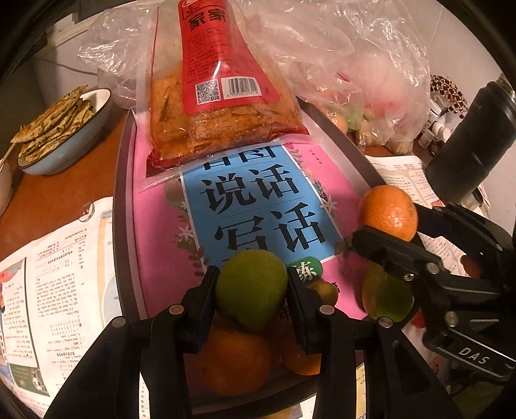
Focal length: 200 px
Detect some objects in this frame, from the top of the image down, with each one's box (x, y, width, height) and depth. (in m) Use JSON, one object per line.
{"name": "red plastic snack package", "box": [147, 0, 161, 175], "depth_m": 0.143}
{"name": "newspaper sheet", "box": [367, 156, 100, 120], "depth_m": 0.248}

